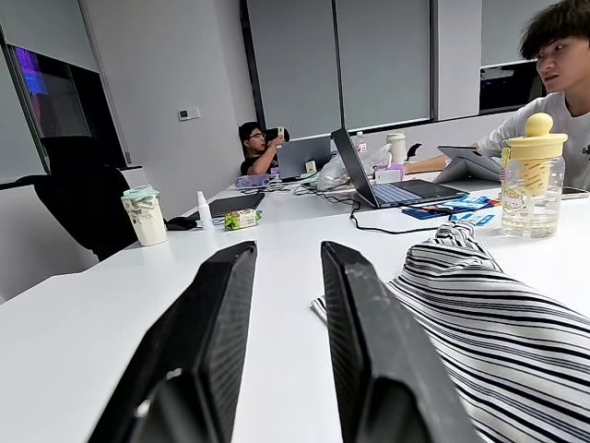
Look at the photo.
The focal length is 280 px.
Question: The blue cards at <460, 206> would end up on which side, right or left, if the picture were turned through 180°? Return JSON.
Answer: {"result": "left"}

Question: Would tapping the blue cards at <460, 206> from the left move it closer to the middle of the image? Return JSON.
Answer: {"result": "no"}

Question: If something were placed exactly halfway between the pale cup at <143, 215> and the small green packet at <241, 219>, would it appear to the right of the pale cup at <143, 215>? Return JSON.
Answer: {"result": "yes"}

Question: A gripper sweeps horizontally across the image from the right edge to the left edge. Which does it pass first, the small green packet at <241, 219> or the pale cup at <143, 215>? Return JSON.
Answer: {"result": "the small green packet"}

